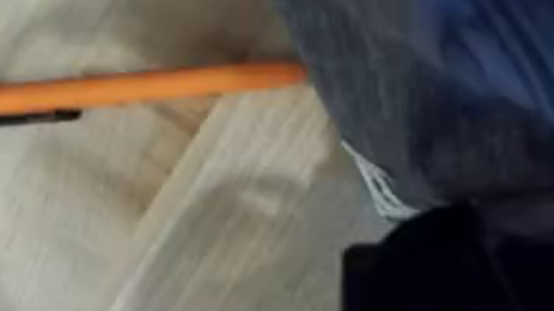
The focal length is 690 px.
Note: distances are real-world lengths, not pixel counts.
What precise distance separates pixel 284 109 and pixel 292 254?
0.054 m

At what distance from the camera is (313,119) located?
25.4 cm

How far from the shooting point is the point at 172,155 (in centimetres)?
25.6

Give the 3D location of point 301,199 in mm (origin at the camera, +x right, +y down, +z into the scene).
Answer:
(9, 16, 257)

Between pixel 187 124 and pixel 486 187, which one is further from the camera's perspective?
pixel 187 124

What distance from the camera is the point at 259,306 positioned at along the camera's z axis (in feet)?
0.858

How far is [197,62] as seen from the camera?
0.828 feet

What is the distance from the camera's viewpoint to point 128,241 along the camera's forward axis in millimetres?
259

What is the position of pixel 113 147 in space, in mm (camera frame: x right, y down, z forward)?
(-59, -3, 256)

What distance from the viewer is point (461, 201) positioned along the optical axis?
172 mm

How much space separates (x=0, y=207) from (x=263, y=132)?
0.099 meters

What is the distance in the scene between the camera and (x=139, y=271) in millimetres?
261

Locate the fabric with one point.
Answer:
(484, 4)

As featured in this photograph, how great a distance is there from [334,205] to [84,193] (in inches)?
3.59

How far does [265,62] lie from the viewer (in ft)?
0.824

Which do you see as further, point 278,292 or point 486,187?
point 278,292
